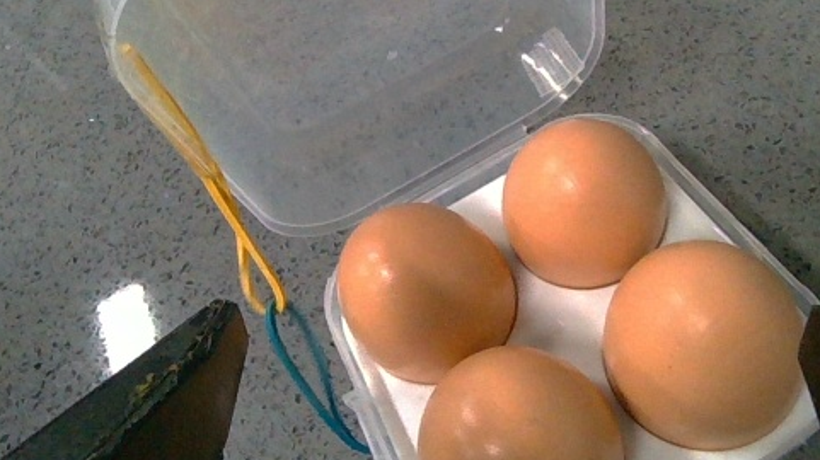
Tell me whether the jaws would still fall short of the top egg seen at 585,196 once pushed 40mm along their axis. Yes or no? yes
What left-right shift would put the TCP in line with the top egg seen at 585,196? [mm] right 21mm
